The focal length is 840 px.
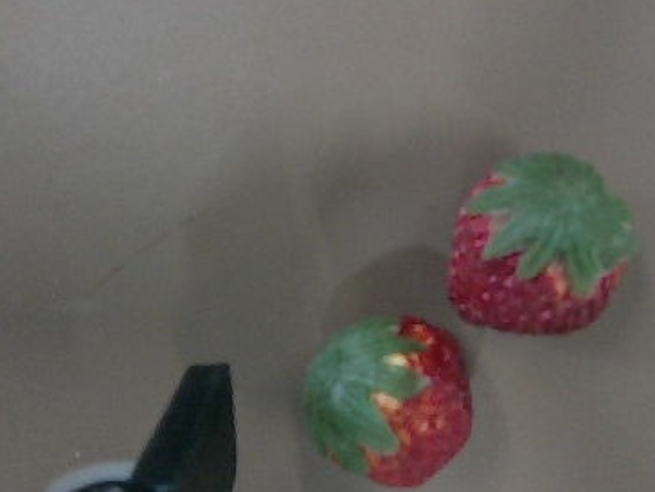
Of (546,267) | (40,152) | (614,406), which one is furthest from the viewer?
(614,406)

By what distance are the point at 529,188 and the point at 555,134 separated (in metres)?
0.022

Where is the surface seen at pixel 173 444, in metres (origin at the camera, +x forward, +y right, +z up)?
(0.125, -0.022, -0.028)

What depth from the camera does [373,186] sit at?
16.3cm

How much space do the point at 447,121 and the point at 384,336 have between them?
42 millimetres

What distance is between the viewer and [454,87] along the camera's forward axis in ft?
0.512

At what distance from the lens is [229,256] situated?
0.550ft

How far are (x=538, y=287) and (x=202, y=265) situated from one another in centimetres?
6.6

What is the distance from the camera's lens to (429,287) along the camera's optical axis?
171 millimetres

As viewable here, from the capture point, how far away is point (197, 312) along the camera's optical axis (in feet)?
0.563

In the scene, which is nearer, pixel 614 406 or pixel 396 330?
pixel 396 330

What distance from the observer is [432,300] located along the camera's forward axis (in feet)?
0.563

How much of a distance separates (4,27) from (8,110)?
1.5 cm

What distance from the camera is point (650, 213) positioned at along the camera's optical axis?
165mm

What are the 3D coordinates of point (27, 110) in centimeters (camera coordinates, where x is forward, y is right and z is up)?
(15.7, -5.5, 2.5)

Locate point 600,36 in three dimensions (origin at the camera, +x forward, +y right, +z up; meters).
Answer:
(0.153, 0.051, 0.039)

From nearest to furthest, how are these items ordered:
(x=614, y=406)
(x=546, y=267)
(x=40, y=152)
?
(x=546, y=267) < (x=40, y=152) < (x=614, y=406)

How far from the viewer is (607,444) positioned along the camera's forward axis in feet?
0.602

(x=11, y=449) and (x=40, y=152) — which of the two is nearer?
(x=40, y=152)

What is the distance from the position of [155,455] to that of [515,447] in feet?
0.299

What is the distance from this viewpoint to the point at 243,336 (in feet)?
0.570

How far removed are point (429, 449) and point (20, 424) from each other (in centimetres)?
8.5

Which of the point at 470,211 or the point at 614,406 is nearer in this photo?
the point at 470,211
